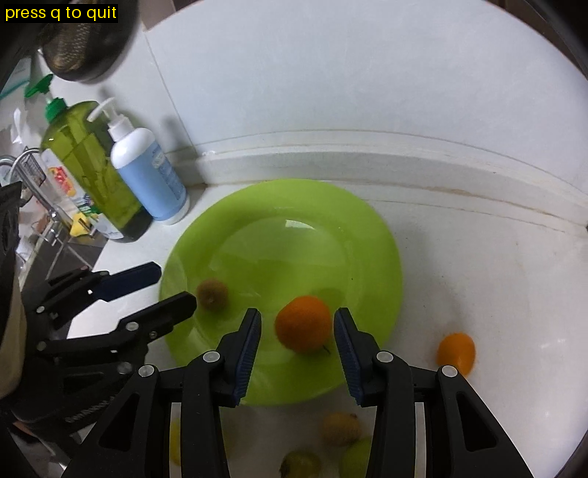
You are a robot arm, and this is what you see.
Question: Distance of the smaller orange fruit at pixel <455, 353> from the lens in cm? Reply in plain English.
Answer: 11.4 cm or so.

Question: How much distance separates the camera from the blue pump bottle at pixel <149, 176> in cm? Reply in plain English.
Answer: That's 20.3 cm.

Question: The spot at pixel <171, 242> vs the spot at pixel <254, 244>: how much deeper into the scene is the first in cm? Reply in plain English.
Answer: 3.4 cm behind.

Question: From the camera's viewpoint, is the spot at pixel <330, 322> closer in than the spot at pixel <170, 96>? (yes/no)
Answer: Yes

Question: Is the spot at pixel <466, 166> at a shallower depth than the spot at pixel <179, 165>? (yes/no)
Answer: Yes

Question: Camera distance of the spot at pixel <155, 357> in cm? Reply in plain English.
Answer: I'd estimate 17.1 cm.

